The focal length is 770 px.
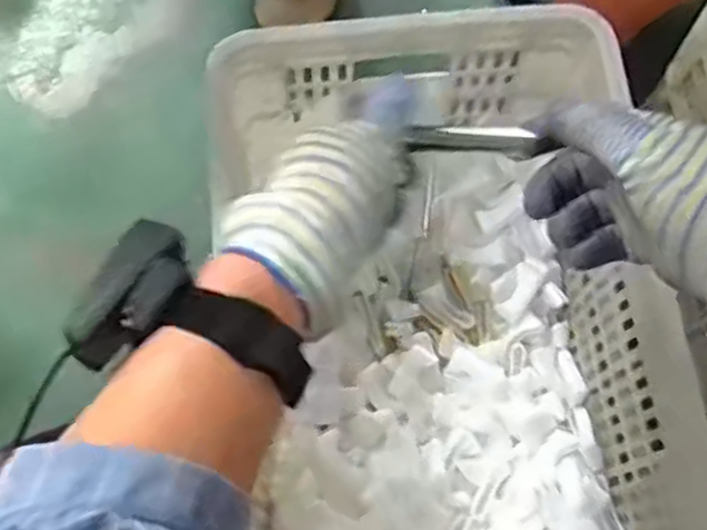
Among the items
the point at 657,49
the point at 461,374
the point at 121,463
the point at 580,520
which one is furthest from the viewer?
the point at 657,49

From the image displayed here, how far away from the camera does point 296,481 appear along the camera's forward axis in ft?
2.364

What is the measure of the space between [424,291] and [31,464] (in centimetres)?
55.2

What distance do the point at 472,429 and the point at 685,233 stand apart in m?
0.424

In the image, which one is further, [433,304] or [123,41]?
[123,41]

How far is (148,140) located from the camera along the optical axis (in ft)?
3.026

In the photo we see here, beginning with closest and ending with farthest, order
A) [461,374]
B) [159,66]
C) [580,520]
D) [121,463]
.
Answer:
[121,463] < [580,520] < [461,374] < [159,66]

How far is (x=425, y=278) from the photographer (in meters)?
0.803

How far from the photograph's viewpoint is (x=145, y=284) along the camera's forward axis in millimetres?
336

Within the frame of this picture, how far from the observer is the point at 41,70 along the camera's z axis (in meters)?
0.991

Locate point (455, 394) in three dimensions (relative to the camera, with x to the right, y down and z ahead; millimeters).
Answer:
(101, 129, 770)

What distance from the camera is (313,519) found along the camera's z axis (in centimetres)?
67.7

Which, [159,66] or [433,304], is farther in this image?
[159,66]

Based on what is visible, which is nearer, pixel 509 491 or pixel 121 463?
pixel 121 463

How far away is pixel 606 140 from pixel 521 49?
374 millimetres

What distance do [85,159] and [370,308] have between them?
1.305 feet

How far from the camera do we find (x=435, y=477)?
0.723m

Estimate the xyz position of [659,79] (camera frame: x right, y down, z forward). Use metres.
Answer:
(0.335, -0.203, 0.867)

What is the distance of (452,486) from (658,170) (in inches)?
17.52

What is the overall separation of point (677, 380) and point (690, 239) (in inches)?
10.00

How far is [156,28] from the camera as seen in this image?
39.53 inches

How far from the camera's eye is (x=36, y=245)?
87.4 centimetres

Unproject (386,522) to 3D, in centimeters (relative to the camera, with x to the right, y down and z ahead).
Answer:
(3.1, 24.1, 72.0)
